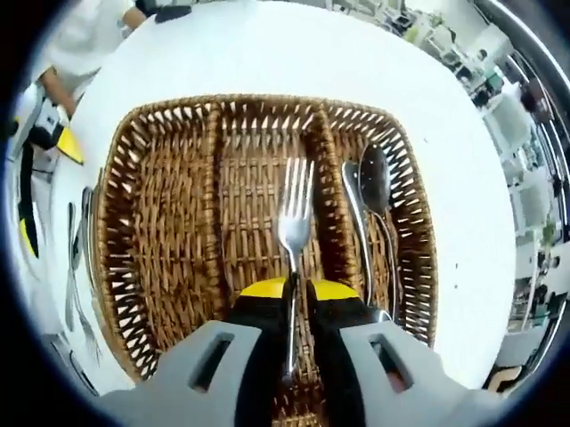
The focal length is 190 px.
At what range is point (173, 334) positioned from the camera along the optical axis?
0.326 ft

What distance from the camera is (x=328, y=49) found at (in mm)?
234

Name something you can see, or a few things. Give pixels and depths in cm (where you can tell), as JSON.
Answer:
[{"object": "wicker tray", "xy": [116, 222]}, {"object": "silver fork", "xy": [296, 213], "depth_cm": 13.5}]

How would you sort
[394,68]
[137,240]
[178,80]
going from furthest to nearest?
[394,68] → [178,80] → [137,240]

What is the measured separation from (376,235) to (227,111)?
167 millimetres

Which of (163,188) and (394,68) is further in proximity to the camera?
(394,68)

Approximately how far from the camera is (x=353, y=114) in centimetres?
15.0

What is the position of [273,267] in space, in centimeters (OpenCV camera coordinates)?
(-1.6, 5.0, 13.5)

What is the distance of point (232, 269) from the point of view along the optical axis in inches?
5.04

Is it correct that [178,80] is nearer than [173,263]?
No

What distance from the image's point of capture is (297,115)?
0.481 ft

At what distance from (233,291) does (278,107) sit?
0.479ft

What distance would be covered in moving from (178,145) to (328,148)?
128mm

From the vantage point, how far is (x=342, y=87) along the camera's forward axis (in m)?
0.21

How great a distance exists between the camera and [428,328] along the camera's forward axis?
105 mm

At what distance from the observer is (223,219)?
13.6cm

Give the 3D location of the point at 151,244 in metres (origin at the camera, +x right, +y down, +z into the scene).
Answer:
(-0.115, 0.035, 0.116)

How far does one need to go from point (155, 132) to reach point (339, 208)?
0.17 metres
